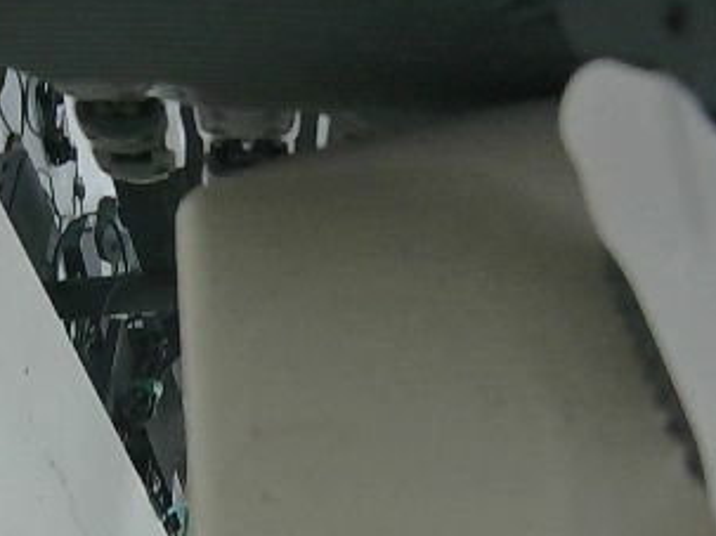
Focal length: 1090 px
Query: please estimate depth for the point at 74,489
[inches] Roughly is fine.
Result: 34
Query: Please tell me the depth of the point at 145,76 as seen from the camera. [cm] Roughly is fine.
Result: 10
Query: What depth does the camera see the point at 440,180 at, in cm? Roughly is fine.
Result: 11
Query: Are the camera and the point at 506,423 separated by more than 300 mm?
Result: no
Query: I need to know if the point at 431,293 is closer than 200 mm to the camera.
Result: yes
